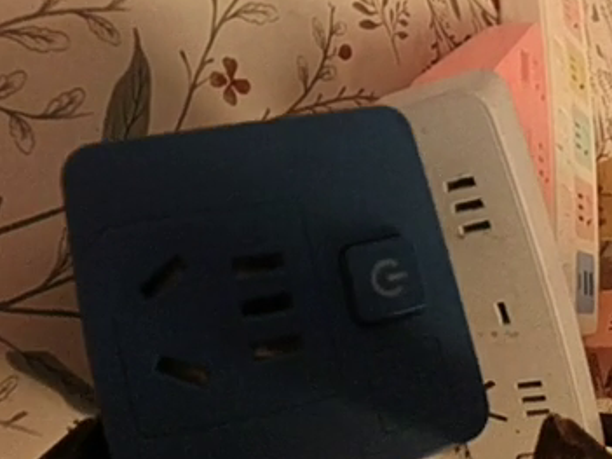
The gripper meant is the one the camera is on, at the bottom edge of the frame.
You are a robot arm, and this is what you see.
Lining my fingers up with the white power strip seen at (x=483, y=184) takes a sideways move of 39 mm to the right.
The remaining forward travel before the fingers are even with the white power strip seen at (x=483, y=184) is 65 mm.
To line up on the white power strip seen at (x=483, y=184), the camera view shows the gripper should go up.
